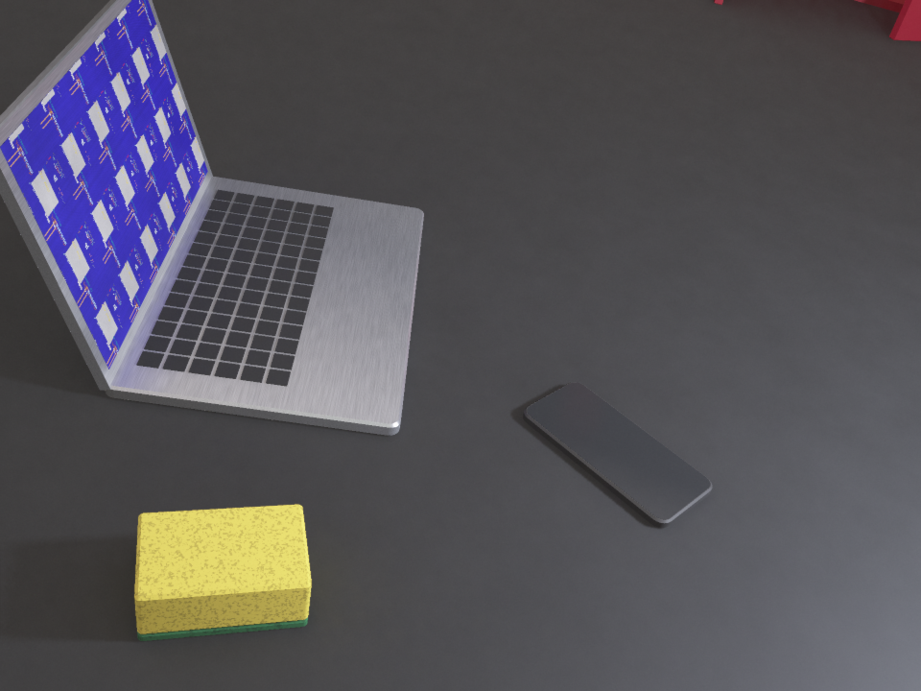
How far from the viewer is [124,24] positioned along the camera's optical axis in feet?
2.499

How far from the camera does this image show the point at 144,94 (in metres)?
0.786

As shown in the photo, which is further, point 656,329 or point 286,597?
point 656,329

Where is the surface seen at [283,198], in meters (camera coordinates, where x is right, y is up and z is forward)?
(-0.171, 0.142, 0.915)

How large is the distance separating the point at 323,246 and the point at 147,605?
0.415m

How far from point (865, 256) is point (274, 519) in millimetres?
753

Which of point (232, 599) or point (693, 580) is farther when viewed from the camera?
point (693, 580)

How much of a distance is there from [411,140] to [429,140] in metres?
0.022

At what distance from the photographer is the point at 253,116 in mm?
1062

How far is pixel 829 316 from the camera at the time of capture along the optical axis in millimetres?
931

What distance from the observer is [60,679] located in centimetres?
51.5

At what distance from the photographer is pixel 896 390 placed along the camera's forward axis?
85.3 cm

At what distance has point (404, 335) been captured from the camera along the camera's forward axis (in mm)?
779

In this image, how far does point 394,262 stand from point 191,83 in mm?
416

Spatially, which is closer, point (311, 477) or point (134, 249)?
point (311, 477)

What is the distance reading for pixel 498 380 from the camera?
0.773 meters

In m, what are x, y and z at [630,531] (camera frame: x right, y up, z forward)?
(0.120, -0.131, 0.667)

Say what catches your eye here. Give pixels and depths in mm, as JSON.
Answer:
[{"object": "sponge", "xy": [221, 571], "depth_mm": 538}]
